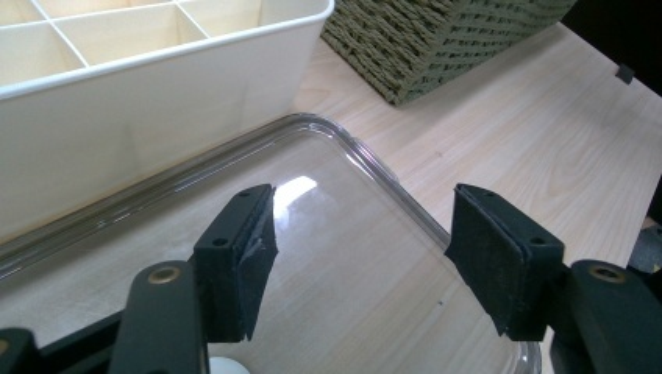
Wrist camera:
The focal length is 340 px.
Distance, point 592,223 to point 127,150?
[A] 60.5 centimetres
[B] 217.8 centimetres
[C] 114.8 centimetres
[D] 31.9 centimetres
D
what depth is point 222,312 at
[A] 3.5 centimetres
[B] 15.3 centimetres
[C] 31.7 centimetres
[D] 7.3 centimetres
D
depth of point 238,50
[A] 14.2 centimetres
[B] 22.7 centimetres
A
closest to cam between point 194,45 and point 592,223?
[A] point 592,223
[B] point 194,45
B
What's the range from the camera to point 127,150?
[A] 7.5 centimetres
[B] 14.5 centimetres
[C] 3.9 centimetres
B
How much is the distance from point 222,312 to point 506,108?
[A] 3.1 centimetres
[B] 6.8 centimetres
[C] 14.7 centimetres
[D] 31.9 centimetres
D
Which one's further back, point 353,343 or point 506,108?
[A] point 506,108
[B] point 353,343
A
